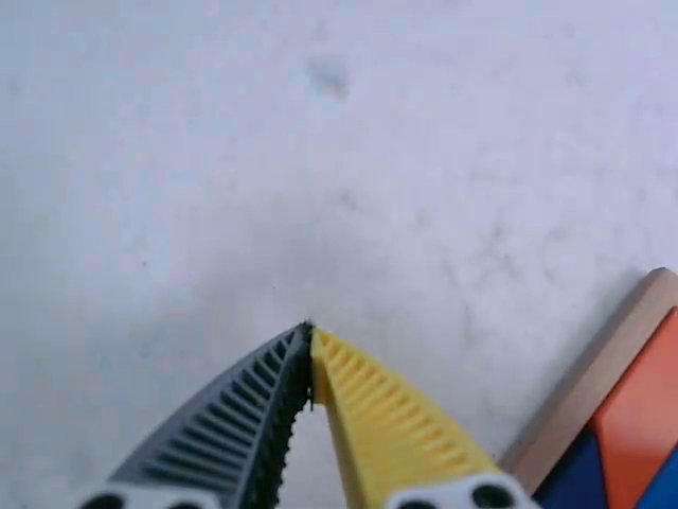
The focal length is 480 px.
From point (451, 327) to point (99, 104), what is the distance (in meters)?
0.155

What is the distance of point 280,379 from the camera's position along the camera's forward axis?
0.103 metres

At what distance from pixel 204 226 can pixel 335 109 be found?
6.7 cm

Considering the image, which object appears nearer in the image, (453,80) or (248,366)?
(248,366)

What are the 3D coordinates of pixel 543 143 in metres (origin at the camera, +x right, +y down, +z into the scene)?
(0.079, -0.043, 0.184)

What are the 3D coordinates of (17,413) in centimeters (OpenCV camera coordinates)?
(-10.4, 5.1, 15.5)

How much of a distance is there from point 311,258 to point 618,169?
12.1cm

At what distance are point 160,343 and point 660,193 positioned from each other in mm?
190

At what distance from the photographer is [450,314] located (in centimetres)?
16.7

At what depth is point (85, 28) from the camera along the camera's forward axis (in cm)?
19.0

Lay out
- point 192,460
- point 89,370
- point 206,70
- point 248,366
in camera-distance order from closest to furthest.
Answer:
point 192,460, point 248,366, point 89,370, point 206,70

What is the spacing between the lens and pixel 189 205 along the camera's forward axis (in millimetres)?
174

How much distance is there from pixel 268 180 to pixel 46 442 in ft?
0.371

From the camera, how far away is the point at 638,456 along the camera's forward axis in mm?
149

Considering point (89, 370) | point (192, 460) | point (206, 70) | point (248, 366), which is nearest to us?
point (192, 460)

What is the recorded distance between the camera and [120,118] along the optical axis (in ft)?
0.593

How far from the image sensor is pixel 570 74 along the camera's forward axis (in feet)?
0.630

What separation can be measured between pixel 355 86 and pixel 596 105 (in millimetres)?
95

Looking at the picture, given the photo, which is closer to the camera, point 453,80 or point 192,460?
point 192,460

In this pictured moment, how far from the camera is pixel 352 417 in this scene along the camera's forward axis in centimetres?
9.4

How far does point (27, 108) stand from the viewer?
0.181m

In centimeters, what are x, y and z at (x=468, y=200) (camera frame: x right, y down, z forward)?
(4.8, -2.0, 17.8)

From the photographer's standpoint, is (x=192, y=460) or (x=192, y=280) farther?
(x=192, y=280)
